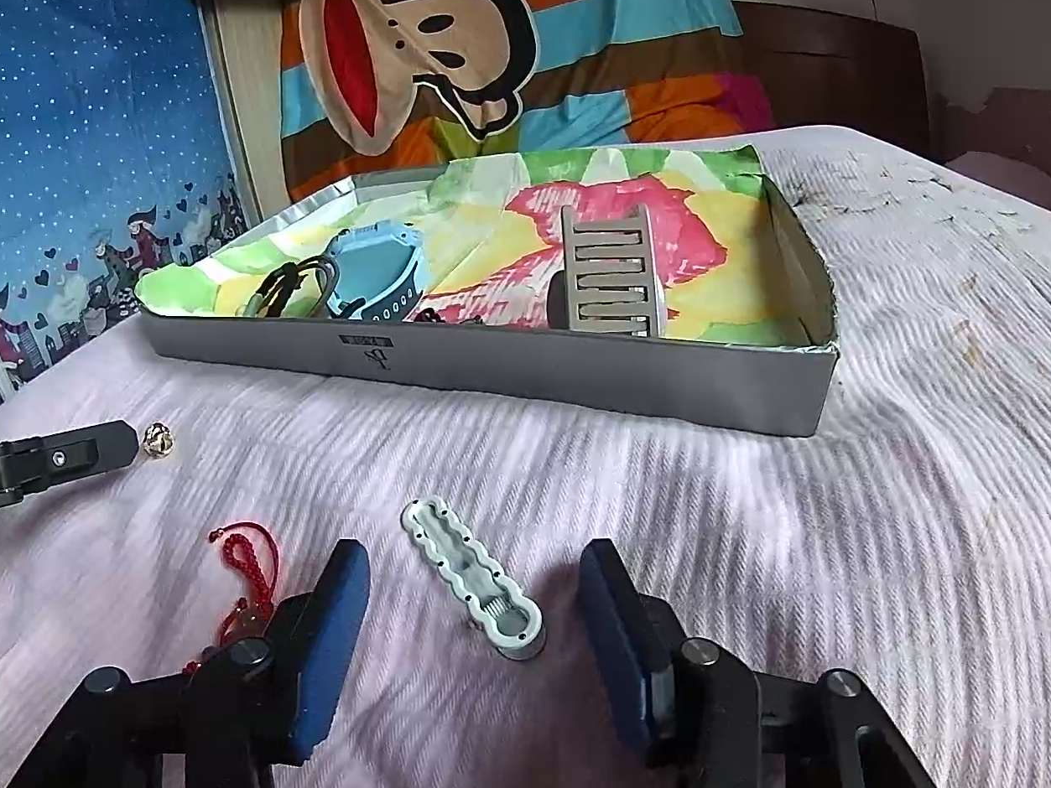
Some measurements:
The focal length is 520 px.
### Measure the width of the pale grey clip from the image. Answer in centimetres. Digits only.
1.3

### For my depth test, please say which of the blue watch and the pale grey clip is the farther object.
blue watch

